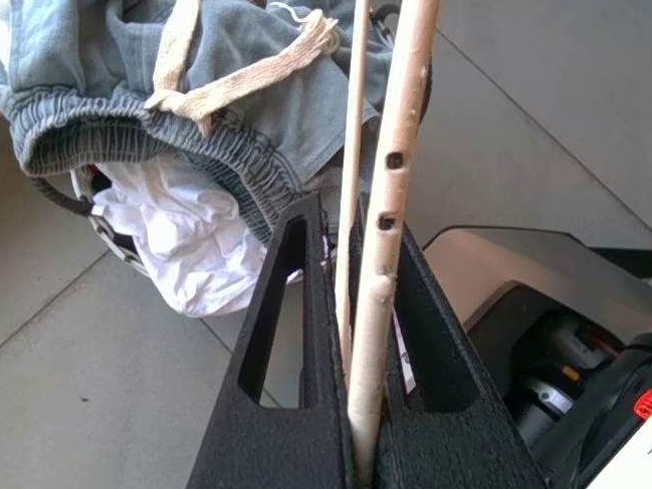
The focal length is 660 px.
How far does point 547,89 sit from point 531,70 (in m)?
0.040

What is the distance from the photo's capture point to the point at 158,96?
556mm

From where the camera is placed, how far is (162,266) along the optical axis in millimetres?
647

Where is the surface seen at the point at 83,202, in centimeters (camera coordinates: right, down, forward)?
(-25.2, -4.4, 66.5)

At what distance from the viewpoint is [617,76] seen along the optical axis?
3.627 feet

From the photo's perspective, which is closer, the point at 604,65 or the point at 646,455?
the point at 646,455

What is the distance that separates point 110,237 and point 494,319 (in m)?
0.437

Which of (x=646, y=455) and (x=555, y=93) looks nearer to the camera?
(x=646, y=455)

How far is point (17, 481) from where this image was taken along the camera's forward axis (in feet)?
3.048

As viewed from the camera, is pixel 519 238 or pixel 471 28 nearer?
pixel 519 238

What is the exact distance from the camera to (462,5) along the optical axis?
1111mm

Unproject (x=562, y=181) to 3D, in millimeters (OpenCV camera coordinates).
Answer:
(373, -101, 1068)

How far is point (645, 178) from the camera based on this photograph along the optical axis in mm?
1079

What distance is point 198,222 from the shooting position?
0.646 metres

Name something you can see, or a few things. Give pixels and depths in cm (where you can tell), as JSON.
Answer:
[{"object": "hanger", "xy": [401, 103]}, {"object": "garment", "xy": [119, 62], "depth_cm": 57.6}]

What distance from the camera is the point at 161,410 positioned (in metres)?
0.962

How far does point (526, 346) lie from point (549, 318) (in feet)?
0.137

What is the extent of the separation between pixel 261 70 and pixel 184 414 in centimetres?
57.9
